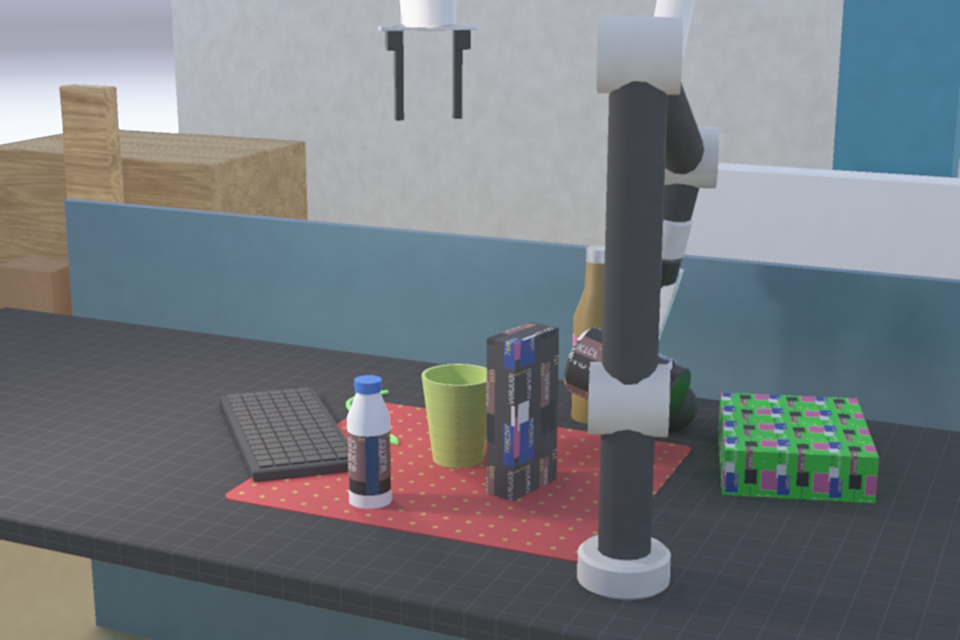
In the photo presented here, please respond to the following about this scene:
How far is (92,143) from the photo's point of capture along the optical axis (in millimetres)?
3719

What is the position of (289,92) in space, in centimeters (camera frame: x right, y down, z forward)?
(-87.0, -103.9, 647.7)

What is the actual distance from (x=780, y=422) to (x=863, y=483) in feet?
0.46

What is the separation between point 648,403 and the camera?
52.34 inches

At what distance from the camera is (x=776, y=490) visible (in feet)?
5.33

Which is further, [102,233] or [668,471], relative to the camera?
[102,233]

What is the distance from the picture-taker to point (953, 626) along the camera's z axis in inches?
52.12

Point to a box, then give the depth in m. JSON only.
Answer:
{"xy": [796, 448], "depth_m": 1.624}

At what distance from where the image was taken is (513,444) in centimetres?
159.3

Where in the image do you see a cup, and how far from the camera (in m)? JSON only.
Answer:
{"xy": [456, 413], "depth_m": 1.687}

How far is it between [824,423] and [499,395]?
16.22 inches

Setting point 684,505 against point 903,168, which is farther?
point 903,168

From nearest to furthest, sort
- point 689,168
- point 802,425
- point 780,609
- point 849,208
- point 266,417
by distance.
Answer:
1. point 780,609
2. point 689,168
3. point 802,425
4. point 266,417
5. point 849,208

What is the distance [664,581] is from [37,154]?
3164mm

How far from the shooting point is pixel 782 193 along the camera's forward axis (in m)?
2.92

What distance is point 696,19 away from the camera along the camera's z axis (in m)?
5.16

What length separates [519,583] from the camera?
141.0cm

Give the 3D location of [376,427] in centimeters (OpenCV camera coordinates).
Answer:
(-11.4, 11.9, 156.8)

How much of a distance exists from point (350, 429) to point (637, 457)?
0.37 m
